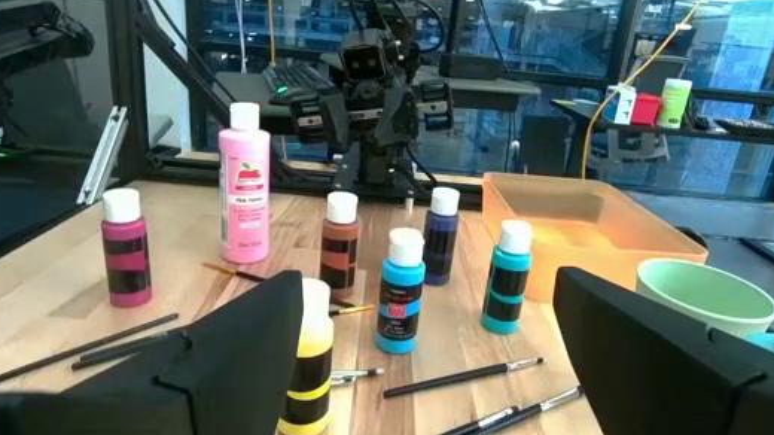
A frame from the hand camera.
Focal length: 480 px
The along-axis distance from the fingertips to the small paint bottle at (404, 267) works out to 23 centimeters.
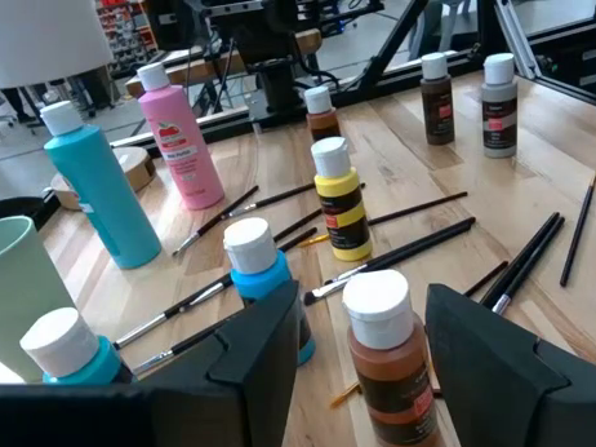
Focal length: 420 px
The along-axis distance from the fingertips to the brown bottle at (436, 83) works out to 40 centimeters.
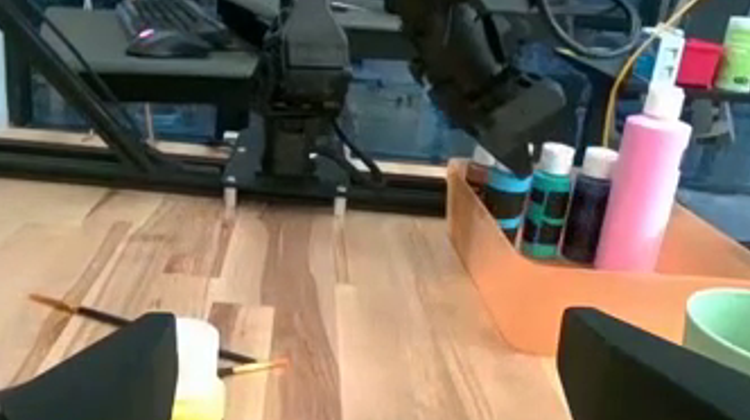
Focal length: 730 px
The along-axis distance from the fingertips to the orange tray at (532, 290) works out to 33 centimeters.
